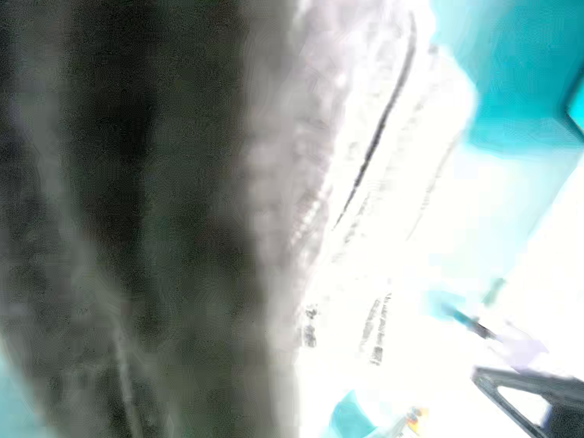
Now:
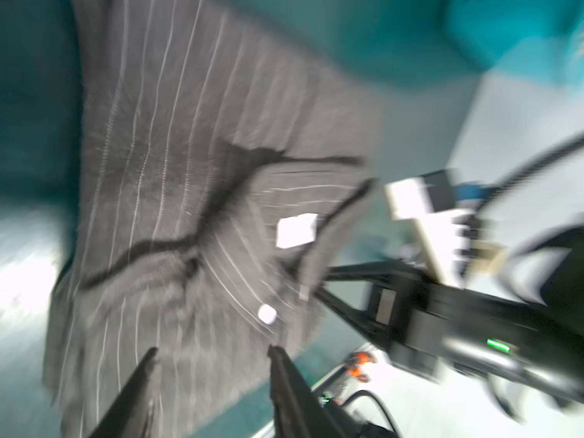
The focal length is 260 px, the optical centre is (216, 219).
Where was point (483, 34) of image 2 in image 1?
out of view
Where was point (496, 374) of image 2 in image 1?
out of view
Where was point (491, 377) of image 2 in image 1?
out of view
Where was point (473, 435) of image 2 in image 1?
out of view
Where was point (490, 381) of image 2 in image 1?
out of view
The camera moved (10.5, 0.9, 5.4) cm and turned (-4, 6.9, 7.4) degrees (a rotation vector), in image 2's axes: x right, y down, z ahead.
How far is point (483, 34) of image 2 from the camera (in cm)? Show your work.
Same point in image 1: out of view, so can't triangulate
Depth by eye: about 26.5 cm
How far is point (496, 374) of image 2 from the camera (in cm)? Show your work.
Same point in image 1: out of view, so can't triangulate
Depth by eye: about 18.5 cm
